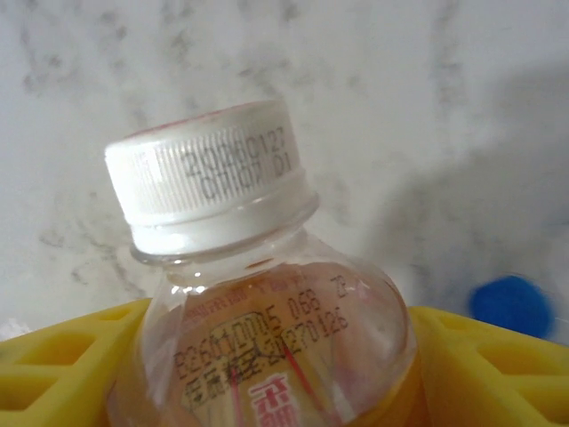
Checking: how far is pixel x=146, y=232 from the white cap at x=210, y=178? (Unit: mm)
roughly 18 mm
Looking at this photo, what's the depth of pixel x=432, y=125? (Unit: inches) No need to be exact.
roughly 6 in
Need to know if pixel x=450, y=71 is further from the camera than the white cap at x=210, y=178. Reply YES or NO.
YES
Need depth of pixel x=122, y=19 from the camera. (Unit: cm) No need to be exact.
roughly 11 cm
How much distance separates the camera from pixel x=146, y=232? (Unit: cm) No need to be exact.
roughly 7 cm
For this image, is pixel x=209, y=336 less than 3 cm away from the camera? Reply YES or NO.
NO
